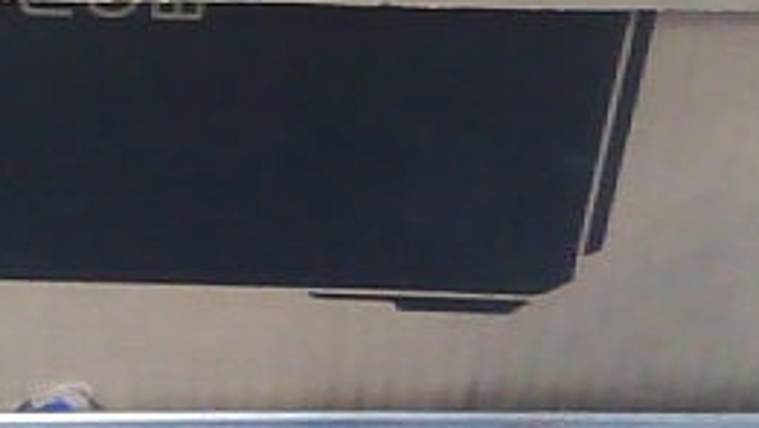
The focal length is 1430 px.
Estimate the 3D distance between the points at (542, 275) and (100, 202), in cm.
9.4
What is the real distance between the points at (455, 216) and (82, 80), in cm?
8.1
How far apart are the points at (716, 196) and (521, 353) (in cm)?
5.4
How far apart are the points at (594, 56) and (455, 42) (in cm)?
2.7
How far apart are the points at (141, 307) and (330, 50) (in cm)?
7.3
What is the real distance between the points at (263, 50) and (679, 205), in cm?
9.3
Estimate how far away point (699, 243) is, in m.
0.297
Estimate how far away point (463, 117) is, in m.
0.280
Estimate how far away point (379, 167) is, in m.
0.286
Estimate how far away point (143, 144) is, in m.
0.283
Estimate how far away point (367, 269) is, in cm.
30.0
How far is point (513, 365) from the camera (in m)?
0.313
